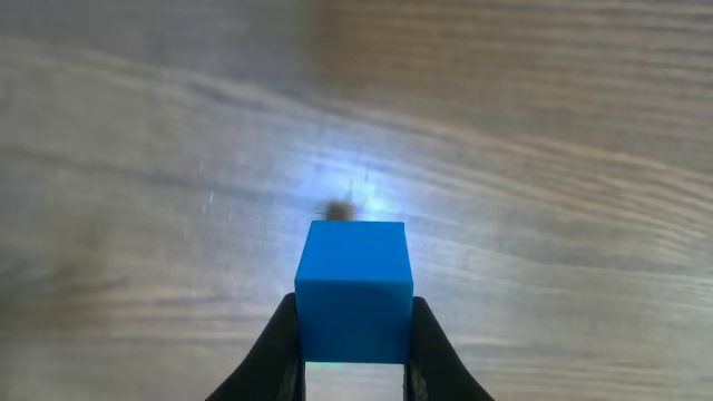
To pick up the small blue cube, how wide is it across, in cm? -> The small blue cube: about 2.5 cm.
